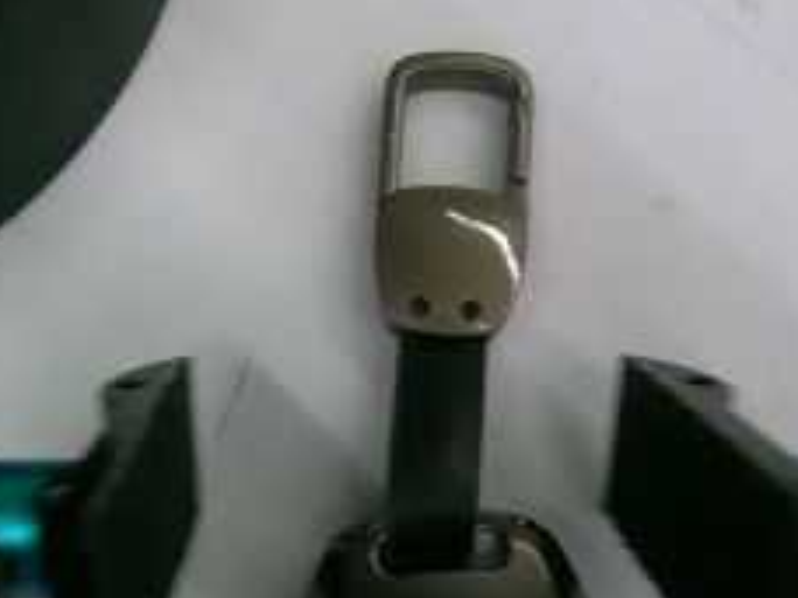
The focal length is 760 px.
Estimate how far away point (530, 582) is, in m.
0.09
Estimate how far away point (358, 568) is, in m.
0.09
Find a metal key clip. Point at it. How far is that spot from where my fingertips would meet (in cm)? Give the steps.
Where the fingertips would meet: pixel (385, 428), depth ≈ 11.2 cm
Metal key clip: pixel (453, 229), depth ≈ 10.2 cm
Forward = object depth − fingertip depth = 10.2 − 11.2 = -1.0 cm
Right of the fingertips ≈ 0.8 cm
Down from the fingertips ≈ -2.7 cm
Straight-line distance = √(forward² + right² + down²) = √((-1.0)² + 0.8² + (-2.7)²) = 3.0 cm
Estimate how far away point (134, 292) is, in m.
0.11
